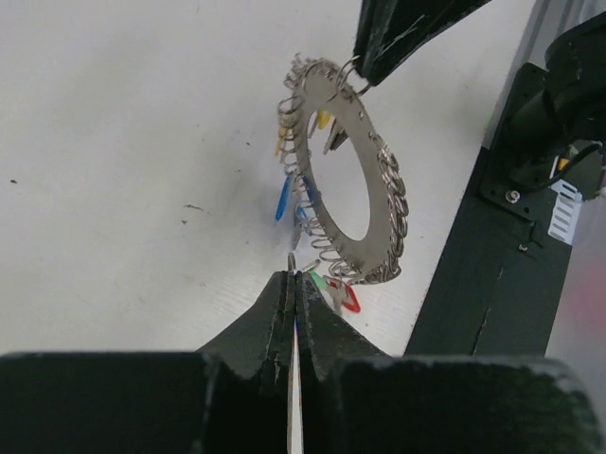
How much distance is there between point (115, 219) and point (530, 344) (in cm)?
40.5

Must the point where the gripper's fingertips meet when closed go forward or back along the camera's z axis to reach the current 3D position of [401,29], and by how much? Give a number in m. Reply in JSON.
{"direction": "forward", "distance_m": 0.028}

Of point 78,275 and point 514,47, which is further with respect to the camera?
point 514,47

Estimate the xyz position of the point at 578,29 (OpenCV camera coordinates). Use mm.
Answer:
(235, -168, 350)

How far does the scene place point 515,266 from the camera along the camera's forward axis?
411 mm

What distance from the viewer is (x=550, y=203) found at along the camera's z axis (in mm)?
439

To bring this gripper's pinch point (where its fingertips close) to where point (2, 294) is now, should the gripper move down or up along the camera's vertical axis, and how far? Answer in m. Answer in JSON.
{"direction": "down", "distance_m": 0.037}

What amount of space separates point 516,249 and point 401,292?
0.13 meters

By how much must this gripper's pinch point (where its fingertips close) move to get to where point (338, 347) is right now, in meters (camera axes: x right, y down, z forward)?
(0.010, 0.004, -0.069)

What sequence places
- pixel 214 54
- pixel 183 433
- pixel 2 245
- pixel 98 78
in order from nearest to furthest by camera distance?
pixel 183 433 < pixel 2 245 < pixel 98 78 < pixel 214 54

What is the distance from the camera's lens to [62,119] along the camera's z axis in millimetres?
389

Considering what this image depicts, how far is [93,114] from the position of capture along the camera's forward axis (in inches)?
15.56

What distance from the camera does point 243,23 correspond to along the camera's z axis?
45.3 cm

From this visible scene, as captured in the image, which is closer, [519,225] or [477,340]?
[477,340]

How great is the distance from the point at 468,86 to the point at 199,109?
0.30 m

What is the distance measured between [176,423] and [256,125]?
406 mm

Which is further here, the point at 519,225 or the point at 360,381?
the point at 519,225

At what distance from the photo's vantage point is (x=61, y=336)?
13.14 inches

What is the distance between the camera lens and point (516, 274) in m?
0.41

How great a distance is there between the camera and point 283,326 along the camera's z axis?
0.09m

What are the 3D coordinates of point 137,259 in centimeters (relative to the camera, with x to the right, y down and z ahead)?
(-14.6, 2.9, 36.1)

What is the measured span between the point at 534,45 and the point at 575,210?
0.715ft

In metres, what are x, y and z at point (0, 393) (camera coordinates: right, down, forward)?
(-0.024, 0.013, 0.032)

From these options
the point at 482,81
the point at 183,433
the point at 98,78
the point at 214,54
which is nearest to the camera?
the point at 183,433

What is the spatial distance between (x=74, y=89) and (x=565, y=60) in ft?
1.49

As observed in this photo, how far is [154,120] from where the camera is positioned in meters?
0.40

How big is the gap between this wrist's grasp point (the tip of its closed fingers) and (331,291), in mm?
231
